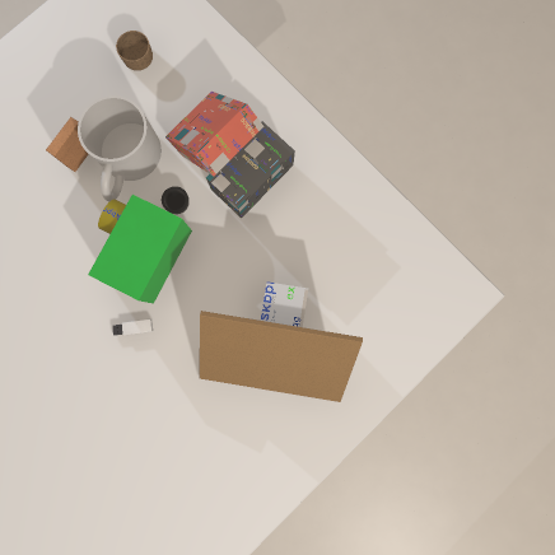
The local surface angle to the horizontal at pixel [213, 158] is 44°.
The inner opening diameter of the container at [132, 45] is 0.04 metres.
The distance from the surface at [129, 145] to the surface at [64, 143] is 0.09 metres.
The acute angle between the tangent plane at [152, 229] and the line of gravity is 90°.
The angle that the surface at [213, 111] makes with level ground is 46°.
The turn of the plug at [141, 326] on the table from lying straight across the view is 8°.
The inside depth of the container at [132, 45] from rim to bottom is 0.02 metres.
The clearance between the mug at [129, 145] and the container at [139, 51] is 0.07 metres.
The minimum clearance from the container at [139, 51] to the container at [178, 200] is 0.16 metres.
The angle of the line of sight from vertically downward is 5°.
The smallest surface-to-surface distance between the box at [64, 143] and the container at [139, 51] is 0.10 metres.
